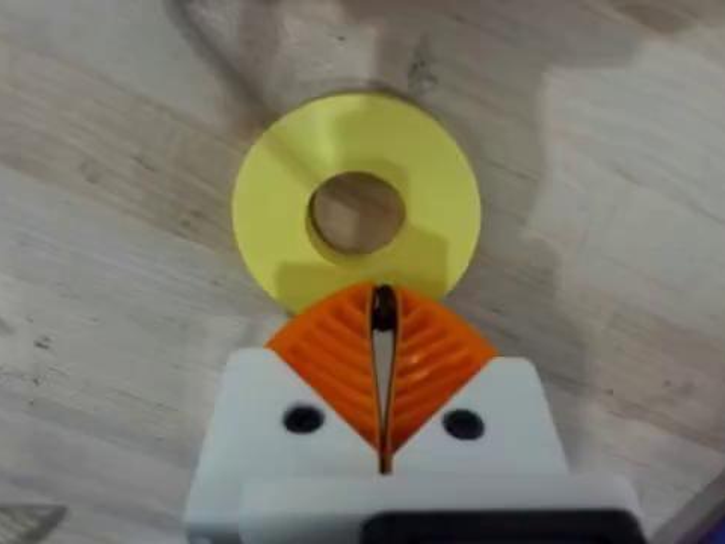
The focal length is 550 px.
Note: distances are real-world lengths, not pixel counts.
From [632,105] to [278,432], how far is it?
163 millimetres

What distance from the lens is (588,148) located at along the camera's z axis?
0.20 metres

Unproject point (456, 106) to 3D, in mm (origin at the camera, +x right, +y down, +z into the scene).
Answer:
(33, -59, 195)

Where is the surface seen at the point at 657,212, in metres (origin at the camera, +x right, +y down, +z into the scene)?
(0.113, -0.023, 0.211)

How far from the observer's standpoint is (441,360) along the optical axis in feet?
0.53

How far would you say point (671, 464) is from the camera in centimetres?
26.6

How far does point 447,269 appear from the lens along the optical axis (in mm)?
214

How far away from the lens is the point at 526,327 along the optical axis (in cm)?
23.4

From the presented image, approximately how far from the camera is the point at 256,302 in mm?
229

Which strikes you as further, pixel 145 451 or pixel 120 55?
pixel 145 451

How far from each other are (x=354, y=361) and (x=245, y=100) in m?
0.10

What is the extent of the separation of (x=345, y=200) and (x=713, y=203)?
141mm

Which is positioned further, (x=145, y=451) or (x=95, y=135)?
(x=145, y=451)

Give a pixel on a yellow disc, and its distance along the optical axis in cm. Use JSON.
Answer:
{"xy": [357, 207], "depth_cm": 20.9}

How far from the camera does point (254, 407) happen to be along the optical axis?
14.4 centimetres

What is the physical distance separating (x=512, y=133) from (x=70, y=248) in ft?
0.58

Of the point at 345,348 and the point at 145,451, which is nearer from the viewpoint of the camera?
the point at 345,348

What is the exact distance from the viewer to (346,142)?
186mm
